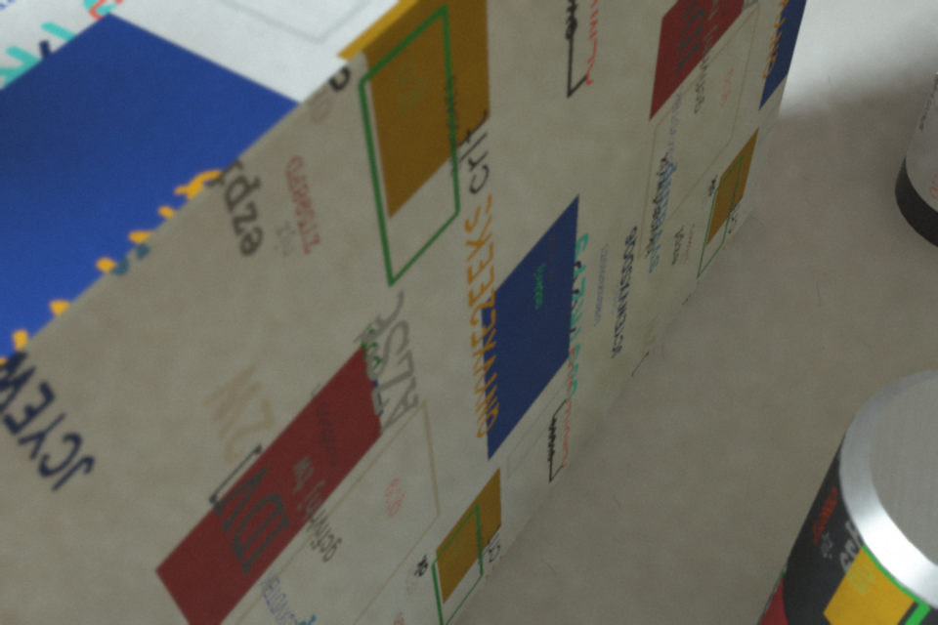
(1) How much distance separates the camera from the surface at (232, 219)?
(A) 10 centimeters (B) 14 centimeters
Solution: (B)
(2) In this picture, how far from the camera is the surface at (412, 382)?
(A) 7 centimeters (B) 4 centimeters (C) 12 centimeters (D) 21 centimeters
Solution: (D)
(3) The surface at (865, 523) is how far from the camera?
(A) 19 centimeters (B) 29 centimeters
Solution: (A)
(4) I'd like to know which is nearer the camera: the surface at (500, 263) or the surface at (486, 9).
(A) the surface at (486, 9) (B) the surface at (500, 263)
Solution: (A)
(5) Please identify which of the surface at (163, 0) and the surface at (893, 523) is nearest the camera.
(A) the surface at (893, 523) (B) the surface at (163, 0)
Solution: (B)
